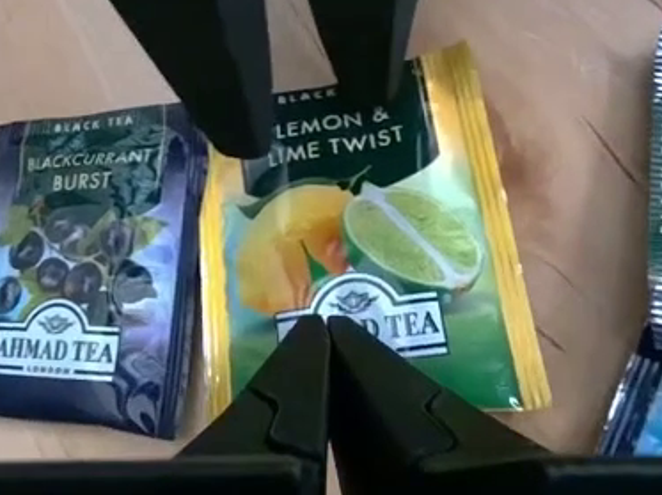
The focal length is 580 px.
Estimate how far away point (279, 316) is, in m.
0.113
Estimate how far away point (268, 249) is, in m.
0.117
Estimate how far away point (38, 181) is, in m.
0.146
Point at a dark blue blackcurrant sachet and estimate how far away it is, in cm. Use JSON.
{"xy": [73, 334], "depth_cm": 12.9}
